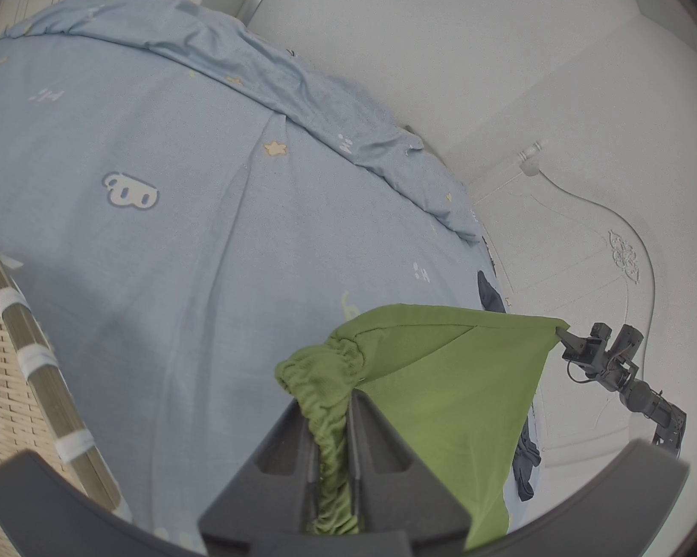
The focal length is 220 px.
From this vantage point, how far off is the spot at pixel 243,204, in centimeters? roughly 19.4 cm
Depth ordering question: the spot at pixel 353,270 in front of the spot at pixel 304,301 relative to the camera? no
How far off is the spot at pixel 478,240 from whoever took this picture, in centimeters? roughly 73.9 cm
I want the one farther from the camera, the spot at pixel 522,165 or the spot at pixel 168,448. the spot at pixel 522,165
